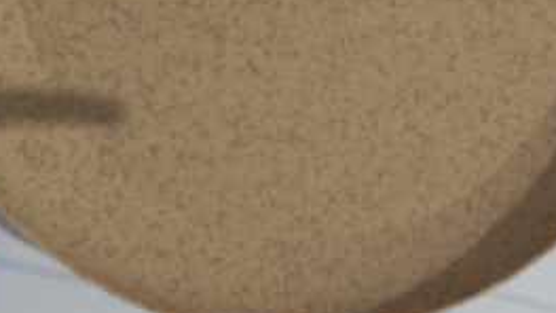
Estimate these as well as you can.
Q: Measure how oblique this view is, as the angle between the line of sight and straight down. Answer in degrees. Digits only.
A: 21
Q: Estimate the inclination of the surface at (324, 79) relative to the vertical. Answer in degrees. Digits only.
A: 90
